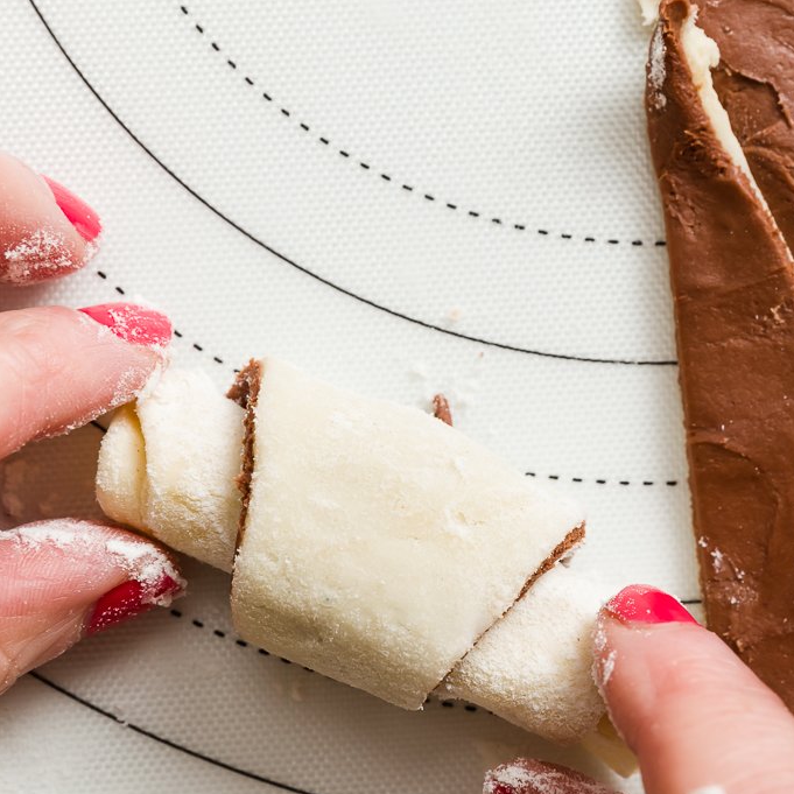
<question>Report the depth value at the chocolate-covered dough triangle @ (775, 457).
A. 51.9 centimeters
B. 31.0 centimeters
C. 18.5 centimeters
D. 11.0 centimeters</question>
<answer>C</answer>
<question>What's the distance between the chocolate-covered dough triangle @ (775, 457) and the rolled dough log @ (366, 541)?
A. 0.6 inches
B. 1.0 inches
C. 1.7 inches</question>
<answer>C</answer>
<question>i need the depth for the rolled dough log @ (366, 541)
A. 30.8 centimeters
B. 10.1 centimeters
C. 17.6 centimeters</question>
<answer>C</answer>
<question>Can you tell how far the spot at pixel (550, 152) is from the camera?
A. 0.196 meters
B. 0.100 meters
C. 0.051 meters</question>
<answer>A</answer>
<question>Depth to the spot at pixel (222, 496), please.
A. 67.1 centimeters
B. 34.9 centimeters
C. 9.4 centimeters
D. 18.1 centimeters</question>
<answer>D</answer>
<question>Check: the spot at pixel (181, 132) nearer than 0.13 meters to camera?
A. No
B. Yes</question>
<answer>A</answer>
